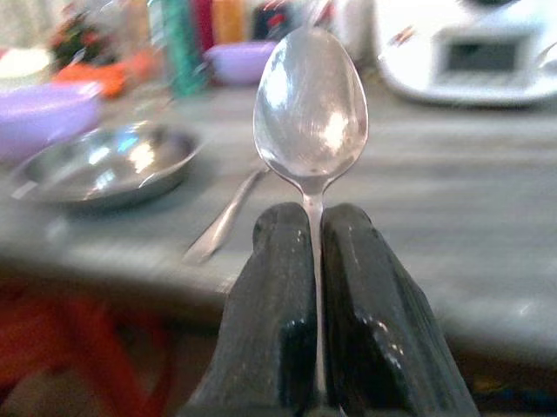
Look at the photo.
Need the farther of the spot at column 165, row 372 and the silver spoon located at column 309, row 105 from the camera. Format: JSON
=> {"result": "spot at column 165, row 372"}
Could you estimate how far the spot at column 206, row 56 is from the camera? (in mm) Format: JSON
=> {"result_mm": 641}
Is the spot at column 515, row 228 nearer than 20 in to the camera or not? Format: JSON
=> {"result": true}
